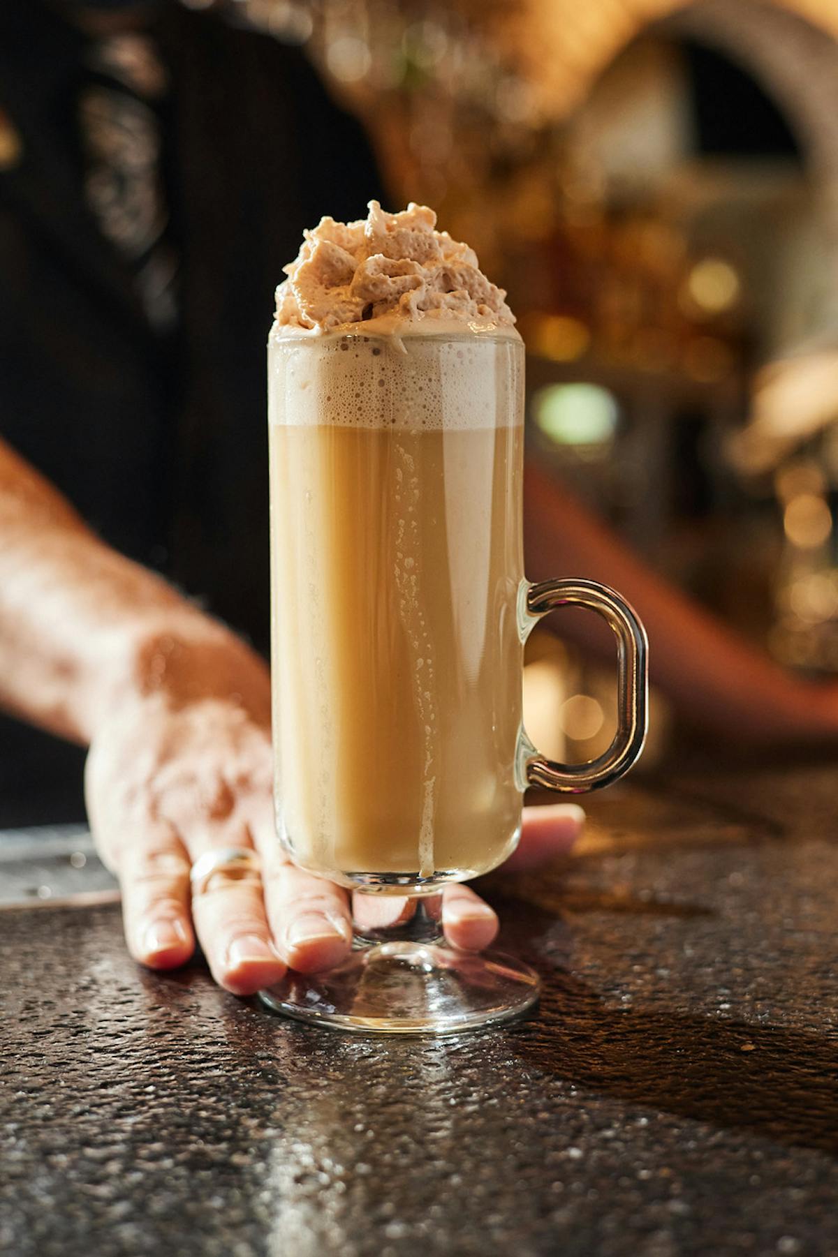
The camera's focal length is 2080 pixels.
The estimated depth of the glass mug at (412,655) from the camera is 19.6 in.
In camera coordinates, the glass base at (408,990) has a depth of 19.8 in.
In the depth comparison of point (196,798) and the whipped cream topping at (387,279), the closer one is the whipped cream topping at (387,279).
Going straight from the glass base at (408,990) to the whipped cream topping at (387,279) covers 6.7 in.
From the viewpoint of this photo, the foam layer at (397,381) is 19.1 in away.
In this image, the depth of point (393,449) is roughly 19.3 in.
